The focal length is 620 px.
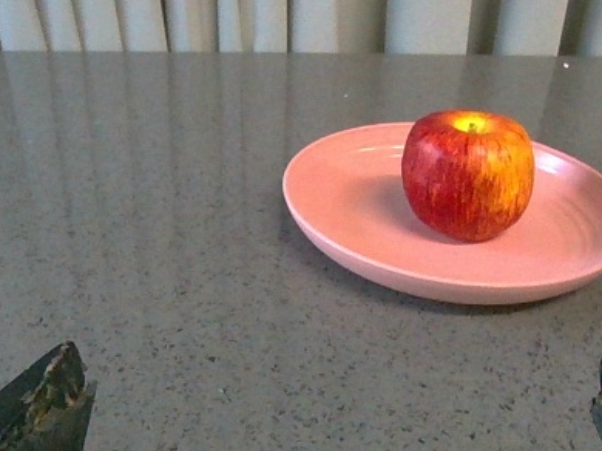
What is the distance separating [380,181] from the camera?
0.408m

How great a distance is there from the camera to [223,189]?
0.410 m

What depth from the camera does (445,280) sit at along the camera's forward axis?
0.278m

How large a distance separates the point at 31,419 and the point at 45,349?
0.209 metres

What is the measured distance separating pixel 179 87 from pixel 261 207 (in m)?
0.256

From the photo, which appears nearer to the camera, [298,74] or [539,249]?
[539,249]

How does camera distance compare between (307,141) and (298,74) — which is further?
(298,74)

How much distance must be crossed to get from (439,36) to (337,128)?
0.270 meters

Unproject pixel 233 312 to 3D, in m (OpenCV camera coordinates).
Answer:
(-0.032, 0.042, 0.296)

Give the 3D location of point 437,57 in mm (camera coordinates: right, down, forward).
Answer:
(156, -192, 709)

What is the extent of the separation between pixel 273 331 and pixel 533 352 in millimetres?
117

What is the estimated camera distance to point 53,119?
0.516m

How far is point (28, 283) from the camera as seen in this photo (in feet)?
1.023

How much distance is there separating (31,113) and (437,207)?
14.87 inches

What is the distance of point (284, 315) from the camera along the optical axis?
0.968ft

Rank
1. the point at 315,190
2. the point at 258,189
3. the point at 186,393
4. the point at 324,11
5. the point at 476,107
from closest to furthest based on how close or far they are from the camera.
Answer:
the point at 186,393 → the point at 315,190 → the point at 258,189 → the point at 476,107 → the point at 324,11

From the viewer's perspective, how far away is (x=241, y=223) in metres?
0.371

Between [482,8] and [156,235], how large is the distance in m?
0.534

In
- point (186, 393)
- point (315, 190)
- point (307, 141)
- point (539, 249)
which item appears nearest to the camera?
point (186, 393)

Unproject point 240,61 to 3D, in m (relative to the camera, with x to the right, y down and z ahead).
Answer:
(-0.068, -0.182, 0.677)

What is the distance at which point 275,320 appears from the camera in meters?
0.293

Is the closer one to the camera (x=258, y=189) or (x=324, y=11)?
(x=258, y=189)

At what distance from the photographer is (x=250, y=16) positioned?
2.284ft
